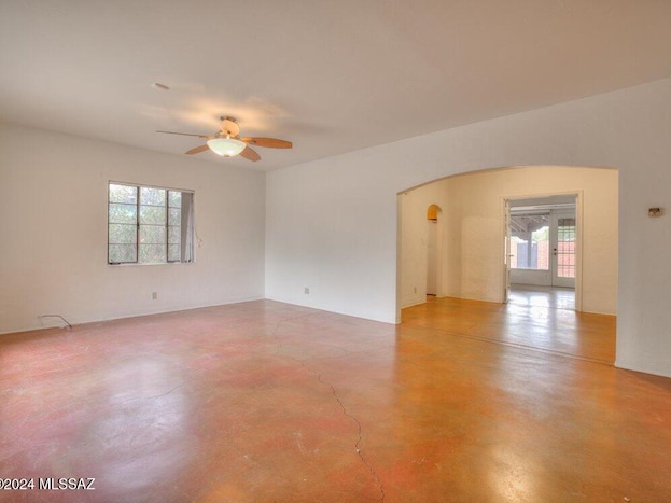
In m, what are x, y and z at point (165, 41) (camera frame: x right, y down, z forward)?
(-1.34, -1.66, 2.51)

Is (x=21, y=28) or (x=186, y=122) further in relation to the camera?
(x=186, y=122)

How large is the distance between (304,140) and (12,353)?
4.52m

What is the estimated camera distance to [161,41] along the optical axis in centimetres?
251

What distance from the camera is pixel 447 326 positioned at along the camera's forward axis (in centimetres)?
503

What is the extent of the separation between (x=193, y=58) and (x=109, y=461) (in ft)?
9.91

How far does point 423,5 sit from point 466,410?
2918mm

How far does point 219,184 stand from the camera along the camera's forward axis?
6574 millimetres

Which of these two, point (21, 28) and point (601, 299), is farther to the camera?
point (601, 299)

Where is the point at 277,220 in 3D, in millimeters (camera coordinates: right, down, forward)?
(-1295, -697, 7136)

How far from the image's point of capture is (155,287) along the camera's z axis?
5775 millimetres

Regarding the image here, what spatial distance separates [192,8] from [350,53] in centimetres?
122

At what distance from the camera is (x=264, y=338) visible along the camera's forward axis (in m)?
4.33

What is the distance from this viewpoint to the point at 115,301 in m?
5.34

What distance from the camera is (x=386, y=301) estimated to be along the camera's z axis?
205 inches

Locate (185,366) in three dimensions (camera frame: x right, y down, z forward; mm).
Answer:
(-1543, 1187, 3311)

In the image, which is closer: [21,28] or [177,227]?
[21,28]

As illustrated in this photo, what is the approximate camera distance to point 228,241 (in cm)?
678

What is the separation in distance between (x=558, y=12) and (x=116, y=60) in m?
3.49

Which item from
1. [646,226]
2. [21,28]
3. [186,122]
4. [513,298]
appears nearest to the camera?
[21,28]

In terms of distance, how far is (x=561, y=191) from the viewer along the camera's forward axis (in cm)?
637

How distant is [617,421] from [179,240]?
648 cm

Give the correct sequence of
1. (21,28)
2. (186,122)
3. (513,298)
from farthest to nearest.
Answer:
(513,298)
(186,122)
(21,28)
